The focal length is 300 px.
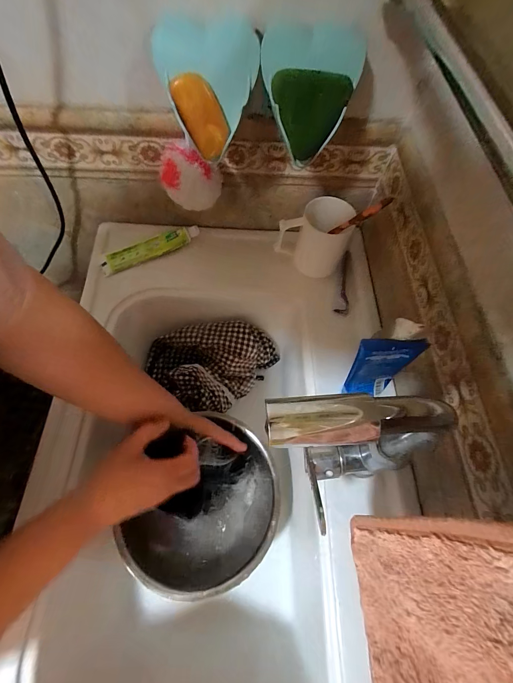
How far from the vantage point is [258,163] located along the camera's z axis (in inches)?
17.39

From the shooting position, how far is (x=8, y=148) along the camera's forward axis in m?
0.42

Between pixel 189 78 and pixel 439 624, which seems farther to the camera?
pixel 189 78

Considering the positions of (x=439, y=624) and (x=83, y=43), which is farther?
(x=83, y=43)

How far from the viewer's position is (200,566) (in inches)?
16.63

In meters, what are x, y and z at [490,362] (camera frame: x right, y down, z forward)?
(0.203, 0.019, 0.257)

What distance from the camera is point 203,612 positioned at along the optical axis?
41.8 centimetres

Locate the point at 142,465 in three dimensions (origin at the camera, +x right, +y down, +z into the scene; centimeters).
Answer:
(-12.5, 13.7, 32.7)

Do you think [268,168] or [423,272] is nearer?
[423,272]

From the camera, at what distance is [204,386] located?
0.48 meters

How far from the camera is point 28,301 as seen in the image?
0.26 meters

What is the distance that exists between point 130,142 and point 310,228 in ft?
0.91

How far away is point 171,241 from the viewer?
50.6 cm

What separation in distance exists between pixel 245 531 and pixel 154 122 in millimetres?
594

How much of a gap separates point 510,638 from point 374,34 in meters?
0.49

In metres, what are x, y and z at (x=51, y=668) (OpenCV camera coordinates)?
(-0.244, 0.390, 0.353)

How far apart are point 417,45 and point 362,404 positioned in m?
0.40

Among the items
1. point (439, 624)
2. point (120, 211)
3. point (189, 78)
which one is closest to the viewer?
point (439, 624)

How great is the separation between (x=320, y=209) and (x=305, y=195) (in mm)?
52

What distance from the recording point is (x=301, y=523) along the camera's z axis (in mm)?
476

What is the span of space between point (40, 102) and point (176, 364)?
1.313 feet

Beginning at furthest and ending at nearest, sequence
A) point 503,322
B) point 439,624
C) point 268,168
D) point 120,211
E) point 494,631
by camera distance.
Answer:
point 120,211 → point 268,168 → point 503,322 → point 439,624 → point 494,631

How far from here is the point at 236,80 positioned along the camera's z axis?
0.34m
